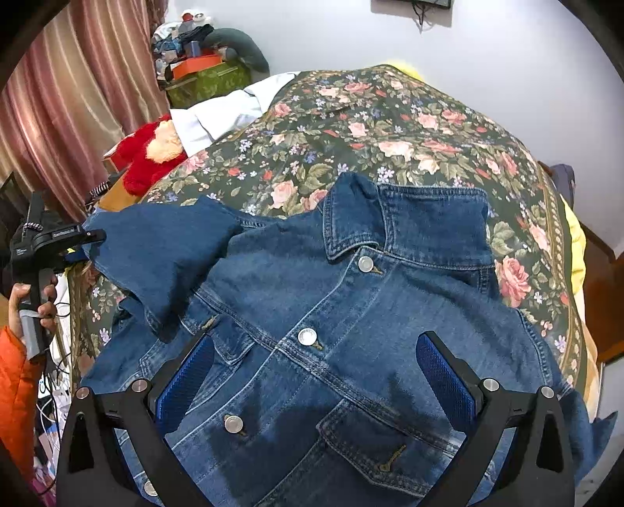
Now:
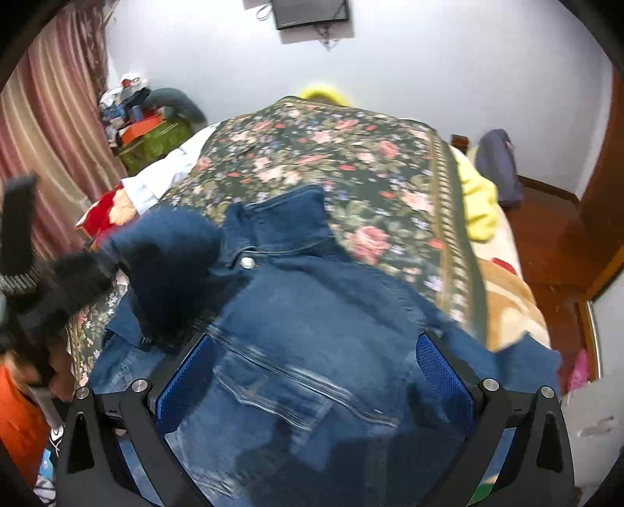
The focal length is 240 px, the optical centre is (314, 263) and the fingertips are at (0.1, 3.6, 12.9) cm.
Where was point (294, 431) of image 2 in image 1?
out of view
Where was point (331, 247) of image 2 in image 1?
[488, 279]
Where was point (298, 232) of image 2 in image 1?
[451, 245]
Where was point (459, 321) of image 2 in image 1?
[571, 388]
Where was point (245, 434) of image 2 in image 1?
out of view
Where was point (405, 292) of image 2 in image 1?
[545, 351]
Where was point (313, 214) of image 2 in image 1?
[476, 229]
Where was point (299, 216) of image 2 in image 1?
[457, 225]
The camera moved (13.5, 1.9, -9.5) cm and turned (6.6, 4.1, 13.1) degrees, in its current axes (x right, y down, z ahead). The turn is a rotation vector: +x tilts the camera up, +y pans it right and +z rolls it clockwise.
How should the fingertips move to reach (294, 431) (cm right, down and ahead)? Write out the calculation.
Same point in image 1: out of view, so can't triangulate
Depth: about 16.4 cm
Right of the camera: about -1.7 cm
Down from the camera: about 14.0 cm
From the fingertips = (right, down, depth) - fingertips = (-1.7, 14.0, 16.4) - (0.1, 3.6, 12.9) = (-1.8, 10.4, 3.5) cm
Between the fingers? no
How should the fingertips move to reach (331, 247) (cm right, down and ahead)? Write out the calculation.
Same point in image 1: (488, 279)
Lens distortion: too large to triangulate
Depth: about 29.3 cm
Right of the camera = (x - centre x) * depth / focal length = (331 - 314) * 29.3 / 240 = 2.1 cm
Down from the camera = (y - centre y) * depth / focal length = (247 - 263) * 29.3 / 240 = -2.0 cm
From the fingertips = (right, down, depth) - fingertips = (2.1, -2.0, 29.3) - (0.1, 3.6, 12.9) = (2.0, -5.6, 16.4) cm
Between the fingers? no
